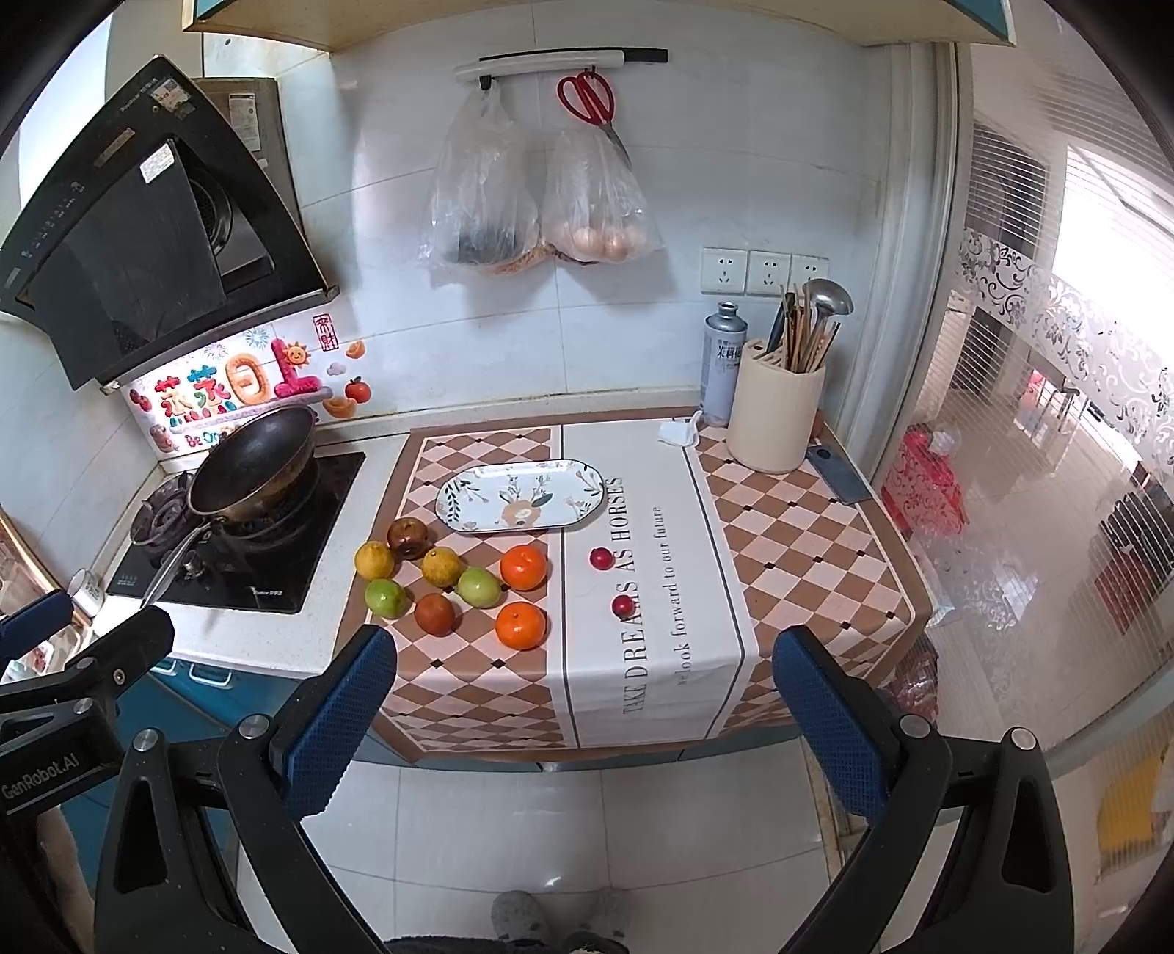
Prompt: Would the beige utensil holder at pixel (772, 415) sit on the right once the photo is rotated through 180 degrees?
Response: no

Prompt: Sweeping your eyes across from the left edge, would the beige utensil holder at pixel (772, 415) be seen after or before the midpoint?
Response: after

